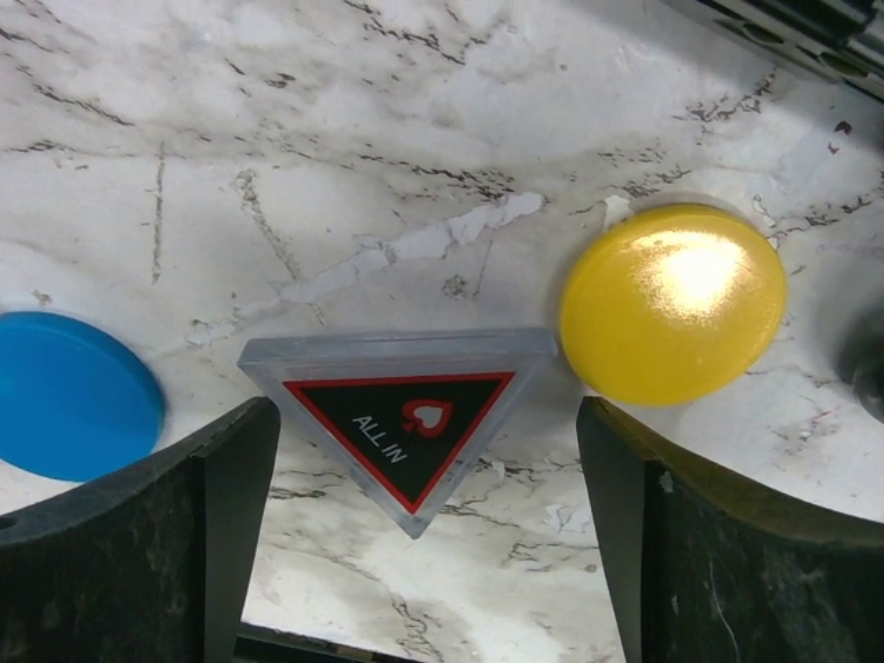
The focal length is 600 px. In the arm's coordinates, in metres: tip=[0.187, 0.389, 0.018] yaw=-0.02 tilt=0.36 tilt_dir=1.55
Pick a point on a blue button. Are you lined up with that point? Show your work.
Blue button: at (50, 392)
Going straight down, the gripper lands at: (429, 410)
Error right in the picture ≈ -0.092 m
Error up in the picture ≈ 0.008 m
Picture right, in the arm's axes = (cos(yaw), sin(yaw)) = (cos(-0.02), sin(-0.02)) = (1.000, -0.020)
Picture up, in the arm's axes = (-sin(yaw), cos(yaw)) = (0.020, 1.000)
Move = error right * picture right + error up * picture up = -0.092 * (1.000, -0.020) + 0.008 * (0.020, 1.000) = (-0.092, 0.010) m
Goal = tip + move = (0.187, 0.389) + (-0.092, 0.010) = (0.095, 0.399) m
Length of the move = sqrt((-0.092)^2 + 0.010^2) = 0.093 m
Lined up (within 0.02 m)? 0.093 >= 0.02, so no
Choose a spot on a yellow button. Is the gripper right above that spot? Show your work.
Yellow button: at (673, 297)
Going straight down, the gripper lands at: (429, 410)
Error right in the picture ≈ 0.054 m
Error up in the picture ≈ 0.032 m
Picture right, in the arm's axes = (cos(yaw), sin(yaw)) = (cos(-0.02), sin(-0.02)) = (1.000, -0.020)
Picture up, in the arm's axes = (-sin(yaw), cos(yaw)) = (0.020, 1.000)
Move = error right * picture right + error up * picture up = 0.054 * (1.000, -0.020) + 0.032 * (0.020, 1.000) = (0.055, 0.031) m
Goal = tip + move = (0.187, 0.389) + (0.055, 0.031) = (0.242, 0.420) m
Length of the move = sqrt(0.055^2 + 0.031^2) = 0.063 m
Lined up (within 0.02 m)? 0.063 >= 0.02, so no
